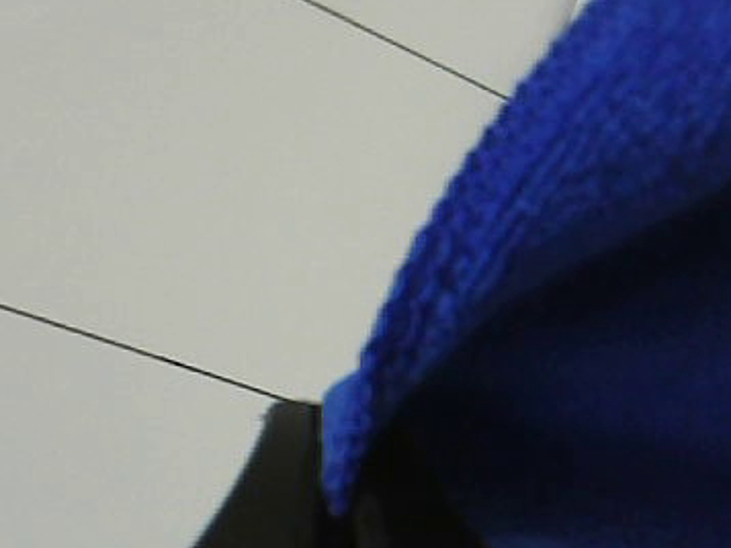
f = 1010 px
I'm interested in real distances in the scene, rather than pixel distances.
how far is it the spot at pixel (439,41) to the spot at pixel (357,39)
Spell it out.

Four inches.

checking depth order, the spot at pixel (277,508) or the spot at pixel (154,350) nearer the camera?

The spot at pixel (277,508).

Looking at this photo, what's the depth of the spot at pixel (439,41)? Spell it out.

Forty-four inches.

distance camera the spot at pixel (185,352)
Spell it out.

Forty-two inches.

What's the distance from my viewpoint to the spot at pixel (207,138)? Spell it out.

Forty-one inches.

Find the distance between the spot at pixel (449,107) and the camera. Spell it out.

Forty-five inches.

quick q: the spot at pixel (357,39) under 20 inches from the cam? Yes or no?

No.

